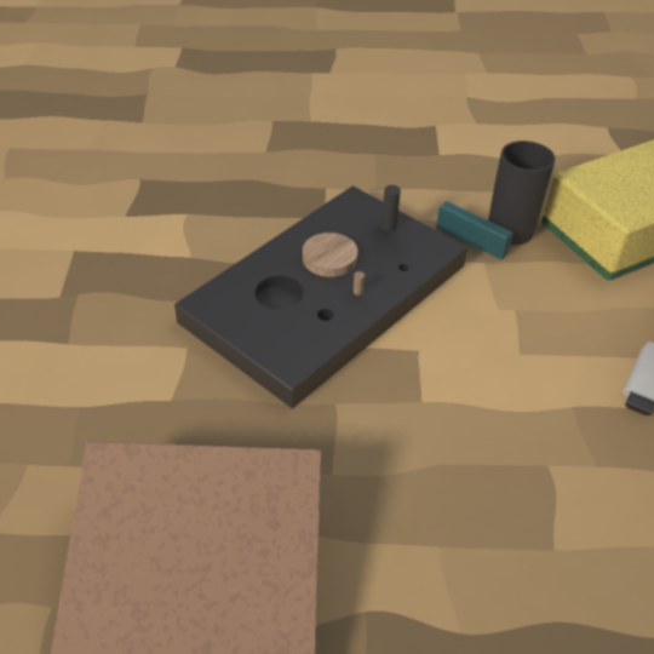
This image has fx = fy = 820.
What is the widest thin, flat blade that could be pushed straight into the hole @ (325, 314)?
1.0 centimeters.

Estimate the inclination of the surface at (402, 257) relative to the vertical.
90 degrees.

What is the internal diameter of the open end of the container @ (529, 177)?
3.0 centimeters.

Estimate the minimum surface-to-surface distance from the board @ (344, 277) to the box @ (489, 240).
1.8 centimeters.

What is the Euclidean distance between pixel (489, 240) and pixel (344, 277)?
10.3 centimeters.

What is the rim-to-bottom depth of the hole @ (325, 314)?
0.7 centimeters.

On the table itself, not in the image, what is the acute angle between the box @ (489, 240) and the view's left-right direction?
40 degrees.

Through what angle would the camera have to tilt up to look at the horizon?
46 degrees.

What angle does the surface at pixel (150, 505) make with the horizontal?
17 degrees.

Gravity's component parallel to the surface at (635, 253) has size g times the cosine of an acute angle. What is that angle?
0 degrees.

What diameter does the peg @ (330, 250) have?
3.3 centimeters.

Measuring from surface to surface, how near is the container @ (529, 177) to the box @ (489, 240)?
0.6 centimeters.

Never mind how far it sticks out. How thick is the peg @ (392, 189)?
1.0 centimeters.

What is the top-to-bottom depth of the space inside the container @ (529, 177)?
5.2 centimeters.

